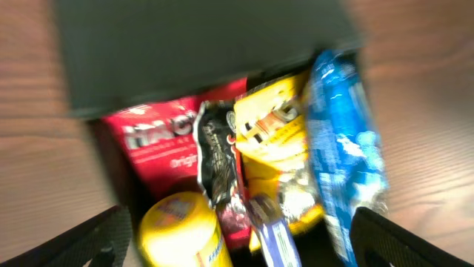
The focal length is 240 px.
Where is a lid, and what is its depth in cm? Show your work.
Position in the image: (150, 49)
Opposite edges: (64, 59), (308, 59)
Size in pixels = 308 - 64 = 244 px
Actual size ≈ 15.1 cm
Depth = focal length * actual size / size in pixels = 240 * 15.1 / 244 = 14.9 cm
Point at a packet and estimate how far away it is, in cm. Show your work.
Position in the image: (344, 139)
Opposite edges: (311, 164), (379, 151)
Size in pixels = sqrt((379 - 311)^2 + (164 - 151)^2) = 69 px
Actual size ≈ 5.0 cm
Depth = focal length * actual size / size in pixels = 240 * 5.0 / 69 = 17.4 cm
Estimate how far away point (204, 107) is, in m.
0.171
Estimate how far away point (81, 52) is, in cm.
14.2
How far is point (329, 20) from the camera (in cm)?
16.9
